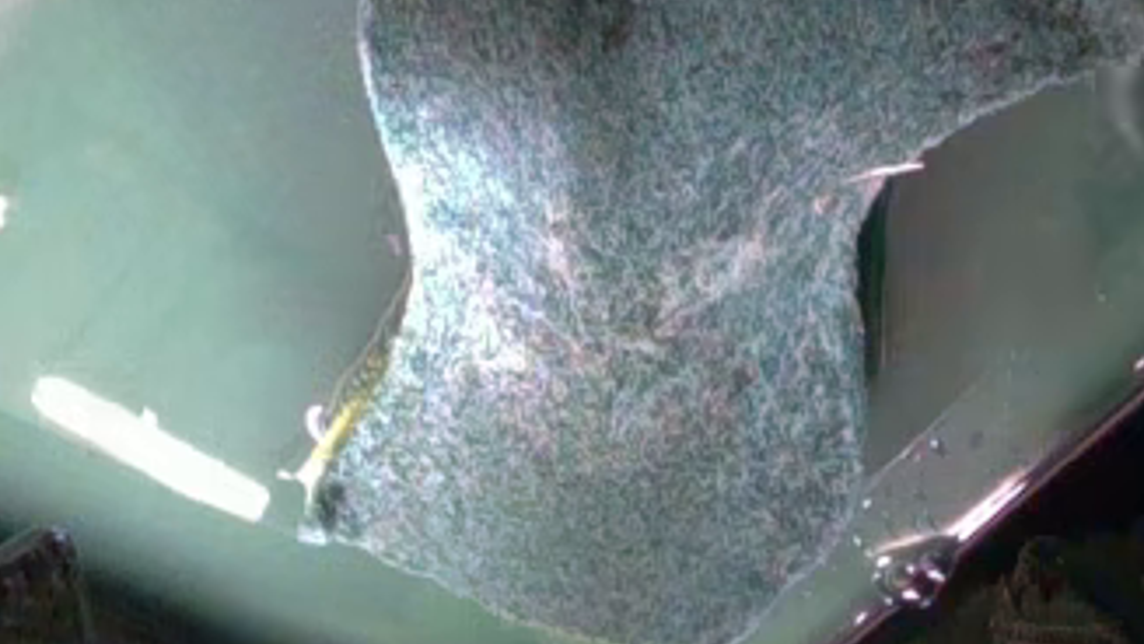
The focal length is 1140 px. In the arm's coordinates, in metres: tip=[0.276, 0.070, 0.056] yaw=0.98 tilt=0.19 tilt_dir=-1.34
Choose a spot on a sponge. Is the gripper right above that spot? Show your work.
Sponge: pixel (641, 194)
Where the gripper would land: (571, 356)
Gap right in the picture ≈ 0.007 m
Gap up in the picture ≈ 0.022 m
Picture right, in the arm's axes = (cos(yaw), sin(yaw)) = (cos(0.98), sin(0.98)) = (0.557, 0.830)
Picture up, in the arm's axes = (-sin(yaw), cos(yaw)) = (-0.830, 0.557)
Move = gap right × picture right + gap up × picture up = 0.007 × (0.557, 0.830) + 0.022 × (-0.830, 0.557) = (-0.014, 0.018) m
Goal = tip + move = (0.276, 0.070) + (-0.014, 0.018) = (0.262, 0.088) m
Distance to move = √((-0.014)² + 0.018²) = 0.023 m
Lined up (within 0.02 m)? 0.023 ≥ 0.02, so no
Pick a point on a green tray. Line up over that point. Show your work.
Green tray: pixel (120, 89)
Where the gripper would land: (571, 356)
Gap right in the picture ≈ -0.063 m
Gap up in the picture ≈ 0.008 m
Picture right, in the arm's axes = (cos(yaw), sin(yaw)) = (cos(0.98), sin(0.98)) = (0.557, 0.830)
Picture up, in the arm's axes = (-sin(yaw), cos(yaw)) = (-0.830, 0.557)
Move = gap right × picture right + gap up × picture up = -0.063 × (0.557, 0.830) + 0.008 × (-0.830, 0.557) = (-0.042, -0.048) m
Goal = tip + move = (0.276, 0.070) + (-0.042, -0.048) = (0.234, 0.022) m
Distance to move = √((-0.042)² + (-0.048)²) = 0.064 m
Lined up before moving (within 0.02 m)? 0.064 ≥ 0.02, so no
